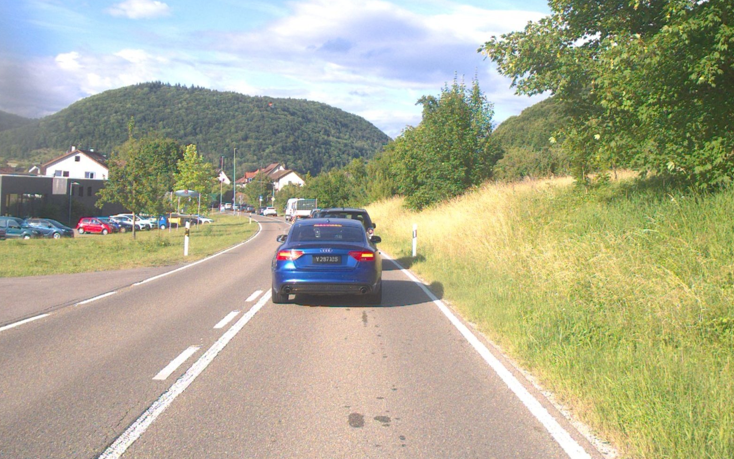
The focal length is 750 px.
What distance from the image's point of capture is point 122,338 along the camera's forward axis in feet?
29.4

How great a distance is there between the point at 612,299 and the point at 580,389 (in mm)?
3766

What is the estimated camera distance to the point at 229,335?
9312mm

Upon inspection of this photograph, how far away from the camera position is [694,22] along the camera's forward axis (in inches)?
469

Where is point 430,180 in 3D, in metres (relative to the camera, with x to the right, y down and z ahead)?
(3.93, -2.89, 46.64)

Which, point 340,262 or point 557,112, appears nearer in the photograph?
point 340,262

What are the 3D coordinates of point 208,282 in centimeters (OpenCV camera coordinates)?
(-335, 107, 1609)

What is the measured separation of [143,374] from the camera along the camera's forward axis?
7.11m

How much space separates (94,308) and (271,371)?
5.46 m

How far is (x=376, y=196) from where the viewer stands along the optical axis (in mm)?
76222

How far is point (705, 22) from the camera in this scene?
11984 mm

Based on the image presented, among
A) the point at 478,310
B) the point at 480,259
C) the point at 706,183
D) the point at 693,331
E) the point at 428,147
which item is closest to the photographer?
the point at 693,331

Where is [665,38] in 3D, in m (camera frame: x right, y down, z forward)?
(4.96, -3.02, 12.34)

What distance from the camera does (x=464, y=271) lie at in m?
17.5

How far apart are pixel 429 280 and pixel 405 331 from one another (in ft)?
25.2

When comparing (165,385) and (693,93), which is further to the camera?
(693,93)

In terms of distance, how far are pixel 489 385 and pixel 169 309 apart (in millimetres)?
6335

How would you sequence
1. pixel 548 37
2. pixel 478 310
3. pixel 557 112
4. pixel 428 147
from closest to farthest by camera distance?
pixel 478 310 → pixel 548 37 → pixel 557 112 → pixel 428 147

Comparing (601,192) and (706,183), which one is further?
(601,192)

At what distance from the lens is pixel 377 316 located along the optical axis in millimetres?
11271

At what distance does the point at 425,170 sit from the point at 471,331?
3768 cm

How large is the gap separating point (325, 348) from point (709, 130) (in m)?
11.9

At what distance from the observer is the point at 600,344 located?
25.2ft
